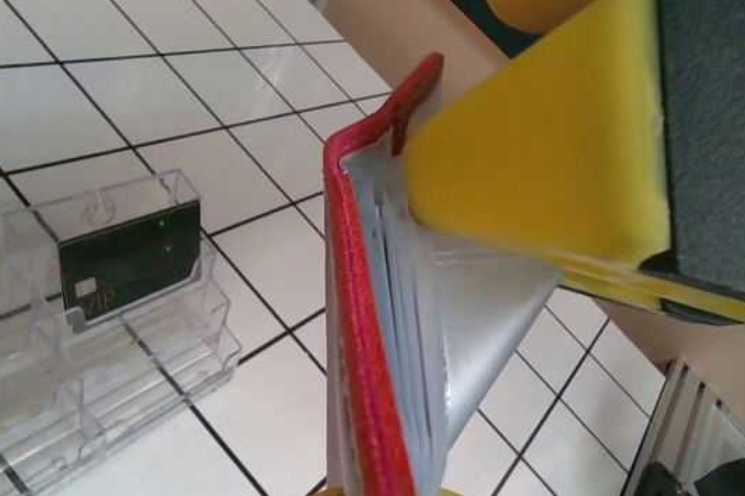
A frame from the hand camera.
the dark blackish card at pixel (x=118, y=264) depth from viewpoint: 0.290 m
